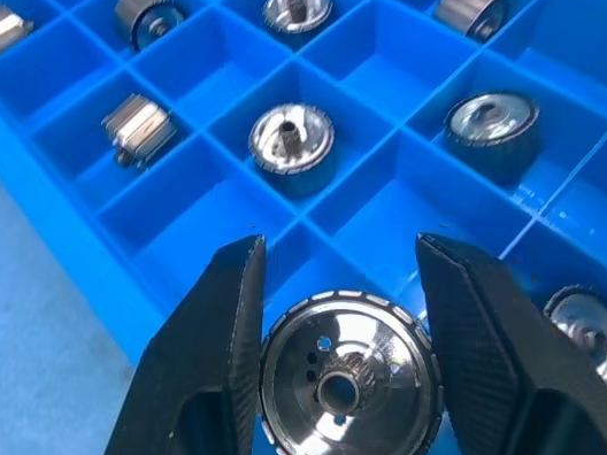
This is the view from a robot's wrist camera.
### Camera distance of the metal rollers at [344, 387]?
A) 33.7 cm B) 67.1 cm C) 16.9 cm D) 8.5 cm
D)

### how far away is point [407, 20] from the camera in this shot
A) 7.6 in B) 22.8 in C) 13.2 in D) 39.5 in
A)

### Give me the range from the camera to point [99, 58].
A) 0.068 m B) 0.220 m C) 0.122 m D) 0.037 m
B)

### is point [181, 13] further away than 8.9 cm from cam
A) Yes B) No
A)

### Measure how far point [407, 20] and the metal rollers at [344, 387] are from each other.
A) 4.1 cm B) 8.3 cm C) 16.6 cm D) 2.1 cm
C)

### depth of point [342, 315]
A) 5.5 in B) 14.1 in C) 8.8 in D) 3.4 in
D)

